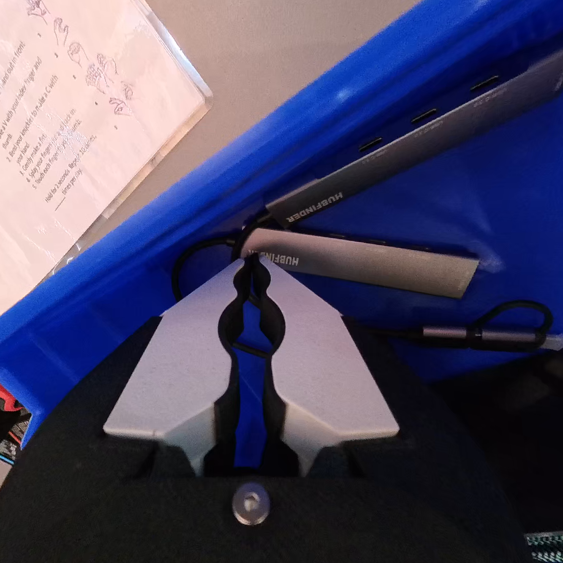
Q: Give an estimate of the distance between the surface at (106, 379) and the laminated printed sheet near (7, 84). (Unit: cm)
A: Straight line: 16.6 cm.
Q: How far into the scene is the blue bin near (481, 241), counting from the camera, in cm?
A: Depth: 14.4 cm.
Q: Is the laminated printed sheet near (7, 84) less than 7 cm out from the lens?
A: no
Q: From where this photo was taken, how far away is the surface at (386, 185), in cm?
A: That's 14.0 cm.
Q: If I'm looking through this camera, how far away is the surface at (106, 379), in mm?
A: Around 70 mm.
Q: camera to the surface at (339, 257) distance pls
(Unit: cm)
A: The depth is 14.7 cm.
